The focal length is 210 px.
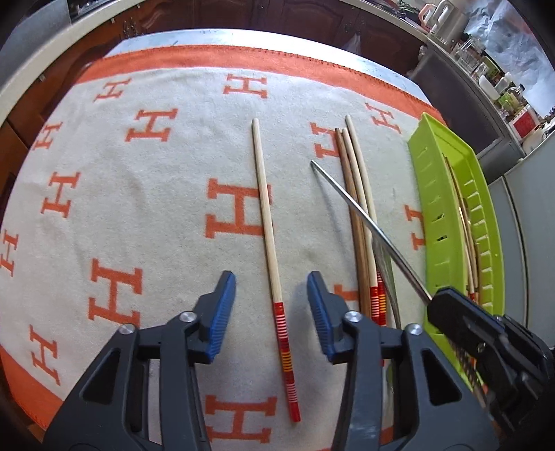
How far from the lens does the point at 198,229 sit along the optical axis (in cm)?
13.6

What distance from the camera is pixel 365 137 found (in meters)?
0.200

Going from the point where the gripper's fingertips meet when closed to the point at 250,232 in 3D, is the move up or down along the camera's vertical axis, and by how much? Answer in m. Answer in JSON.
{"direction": "up", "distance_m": 0.025}

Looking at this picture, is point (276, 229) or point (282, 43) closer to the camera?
point (276, 229)

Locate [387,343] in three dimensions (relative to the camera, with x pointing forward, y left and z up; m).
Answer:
(0.064, -0.046, -0.050)

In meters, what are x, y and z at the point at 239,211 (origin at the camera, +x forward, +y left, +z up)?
(0.146, 0.022, 0.004)

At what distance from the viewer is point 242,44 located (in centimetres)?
25.1

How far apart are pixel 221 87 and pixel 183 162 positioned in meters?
0.105

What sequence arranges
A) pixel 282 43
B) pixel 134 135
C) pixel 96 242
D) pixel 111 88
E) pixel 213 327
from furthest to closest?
1. pixel 282 43
2. pixel 111 88
3. pixel 134 135
4. pixel 96 242
5. pixel 213 327

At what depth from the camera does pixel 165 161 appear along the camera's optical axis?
14.9 centimetres

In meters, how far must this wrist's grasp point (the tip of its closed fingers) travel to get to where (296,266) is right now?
0.018

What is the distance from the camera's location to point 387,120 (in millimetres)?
225

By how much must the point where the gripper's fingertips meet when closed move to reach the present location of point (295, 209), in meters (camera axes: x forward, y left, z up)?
(0.023, -0.017, 0.041)

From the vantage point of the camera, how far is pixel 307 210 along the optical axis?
15.5 cm

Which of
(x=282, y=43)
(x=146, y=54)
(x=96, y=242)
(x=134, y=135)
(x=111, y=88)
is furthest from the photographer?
(x=282, y=43)

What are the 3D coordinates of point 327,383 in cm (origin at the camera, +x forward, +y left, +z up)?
(11.0, -3.9, -11.3)

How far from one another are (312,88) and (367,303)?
0.232m

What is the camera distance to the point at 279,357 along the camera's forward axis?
11.4 cm

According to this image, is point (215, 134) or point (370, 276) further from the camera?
point (215, 134)

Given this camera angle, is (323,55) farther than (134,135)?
Yes

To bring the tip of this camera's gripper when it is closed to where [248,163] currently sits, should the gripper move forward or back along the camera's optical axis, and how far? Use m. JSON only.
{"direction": "forward", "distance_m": 0.031}

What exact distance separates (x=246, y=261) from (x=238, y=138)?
101mm

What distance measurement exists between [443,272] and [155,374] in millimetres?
229

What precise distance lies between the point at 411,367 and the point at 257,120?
19.6 centimetres

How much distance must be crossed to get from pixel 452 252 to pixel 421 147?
0.125m

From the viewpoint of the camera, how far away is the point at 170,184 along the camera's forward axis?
143 mm

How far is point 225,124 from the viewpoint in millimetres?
172
